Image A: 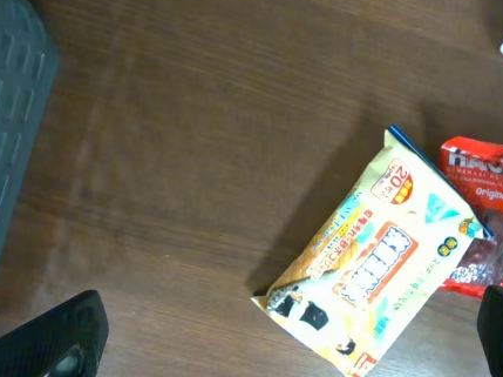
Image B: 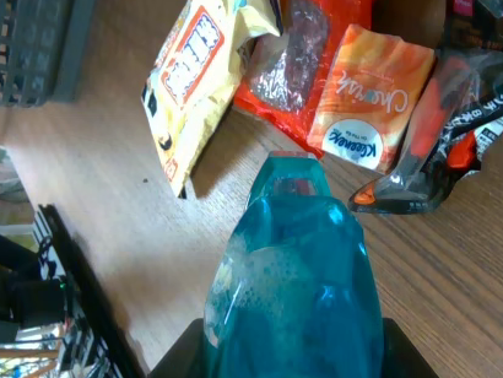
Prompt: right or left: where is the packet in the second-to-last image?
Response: Right

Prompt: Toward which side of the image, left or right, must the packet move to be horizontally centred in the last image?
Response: Left

